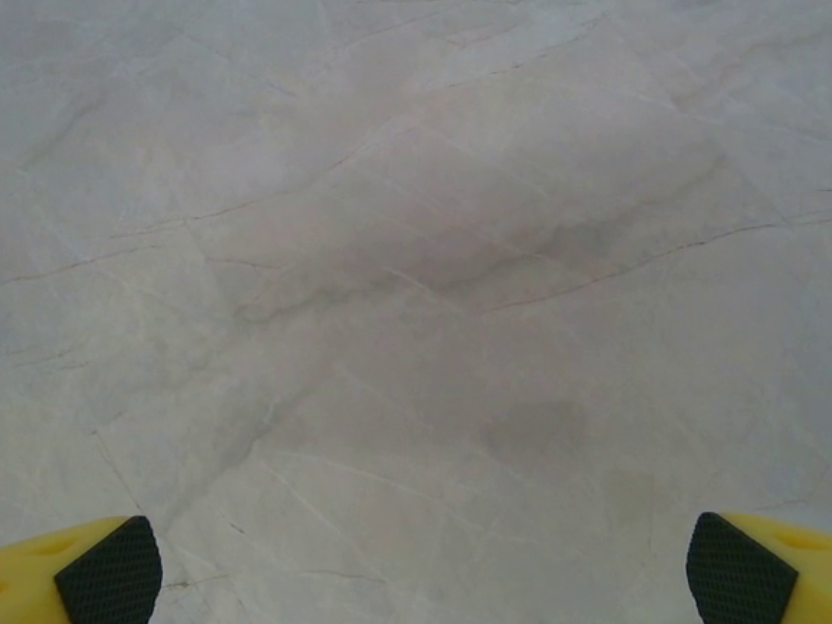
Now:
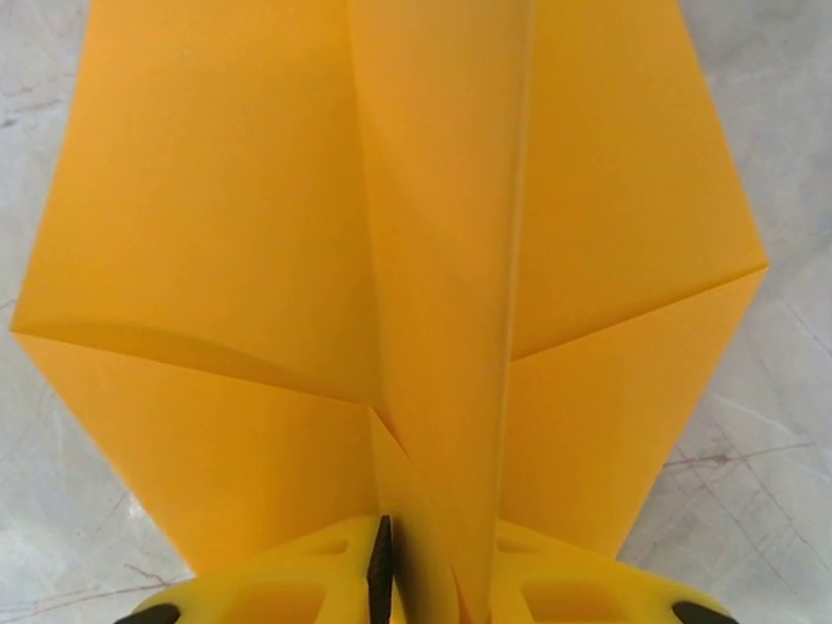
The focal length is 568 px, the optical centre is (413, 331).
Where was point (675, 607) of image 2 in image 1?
on the gripper
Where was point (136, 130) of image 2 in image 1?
out of view
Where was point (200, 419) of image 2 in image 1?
out of view
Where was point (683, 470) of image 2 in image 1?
[167, 591]
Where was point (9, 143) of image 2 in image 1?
out of view
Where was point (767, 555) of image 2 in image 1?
out of view
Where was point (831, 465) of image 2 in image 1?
[236, 588]
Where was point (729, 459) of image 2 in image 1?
[188, 584]
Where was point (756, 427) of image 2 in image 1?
[200, 566]
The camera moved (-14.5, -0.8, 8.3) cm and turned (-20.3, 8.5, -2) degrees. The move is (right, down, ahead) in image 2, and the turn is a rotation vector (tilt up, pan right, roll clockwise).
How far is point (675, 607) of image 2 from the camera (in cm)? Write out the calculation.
Match in image 1: it moves with the camera, so can't triangulate
Estimated depth: about 6.1 cm
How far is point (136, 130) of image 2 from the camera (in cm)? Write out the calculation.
Match in image 1: out of view, so can't triangulate
Estimated depth: about 8.5 cm
